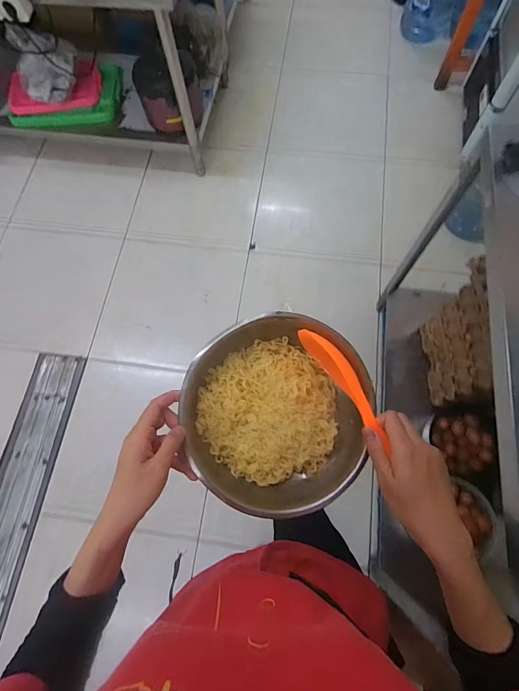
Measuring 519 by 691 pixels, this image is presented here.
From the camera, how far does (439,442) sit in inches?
44.39

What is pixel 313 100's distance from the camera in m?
2.024

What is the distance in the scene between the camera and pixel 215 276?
1565mm

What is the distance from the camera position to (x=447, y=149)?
171.2cm

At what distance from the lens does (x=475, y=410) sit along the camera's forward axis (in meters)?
1.015

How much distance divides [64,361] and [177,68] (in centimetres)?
123.2

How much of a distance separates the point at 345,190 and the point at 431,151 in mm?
509

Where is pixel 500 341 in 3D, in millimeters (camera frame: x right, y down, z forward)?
(410, -7, 605)

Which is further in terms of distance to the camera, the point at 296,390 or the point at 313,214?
the point at 313,214

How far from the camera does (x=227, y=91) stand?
6.685 ft

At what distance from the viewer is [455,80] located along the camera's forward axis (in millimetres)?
1833

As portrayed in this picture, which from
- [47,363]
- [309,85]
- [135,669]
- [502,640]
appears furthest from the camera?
[309,85]

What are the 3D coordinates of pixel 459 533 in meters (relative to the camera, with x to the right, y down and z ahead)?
(0.182, 0.171, 0.322)

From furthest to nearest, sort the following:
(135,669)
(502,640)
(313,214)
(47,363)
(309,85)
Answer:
(309,85), (313,214), (47,363), (502,640), (135,669)

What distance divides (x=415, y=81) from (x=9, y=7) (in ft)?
6.487

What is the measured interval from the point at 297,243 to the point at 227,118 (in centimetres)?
89.2

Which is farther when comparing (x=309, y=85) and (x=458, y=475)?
(x=309, y=85)

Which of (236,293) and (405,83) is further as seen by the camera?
(405,83)

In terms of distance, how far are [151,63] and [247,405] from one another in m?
1.655

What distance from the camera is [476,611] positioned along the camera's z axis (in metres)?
0.313

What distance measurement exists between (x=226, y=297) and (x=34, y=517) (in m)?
1.124

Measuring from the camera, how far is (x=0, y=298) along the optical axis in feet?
5.639

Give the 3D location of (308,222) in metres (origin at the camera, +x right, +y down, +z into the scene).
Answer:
(0.233, -0.581, 1.678)
